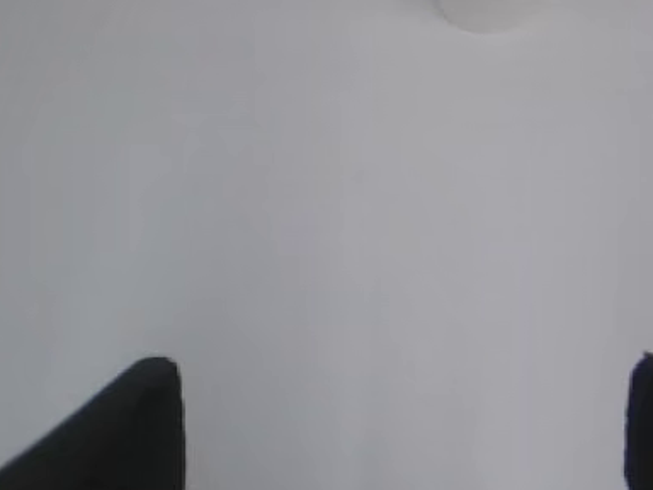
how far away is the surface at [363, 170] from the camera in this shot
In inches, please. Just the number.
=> 17.3
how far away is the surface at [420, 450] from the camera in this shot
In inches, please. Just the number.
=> 13.8
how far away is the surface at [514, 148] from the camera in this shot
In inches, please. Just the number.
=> 17.4
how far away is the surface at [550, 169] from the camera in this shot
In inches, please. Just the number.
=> 17.0
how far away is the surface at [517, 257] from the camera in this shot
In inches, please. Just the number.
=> 15.8
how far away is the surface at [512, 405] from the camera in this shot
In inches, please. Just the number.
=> 14.1
